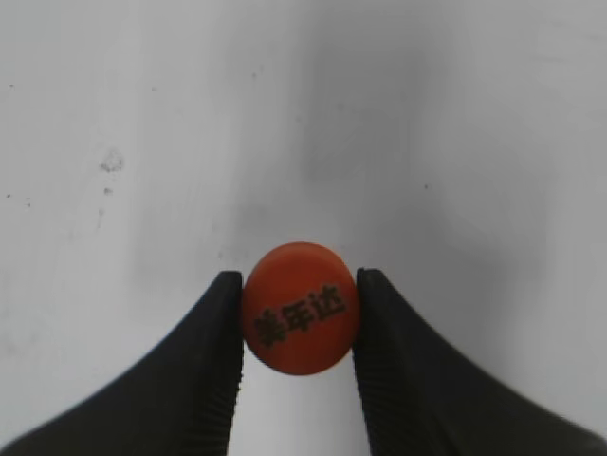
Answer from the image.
Of the cap and the desk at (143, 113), which one is farther from the camera? the desk
Edge to edge, how wide is the cap, in cm? A rough figure will do. 3 cm
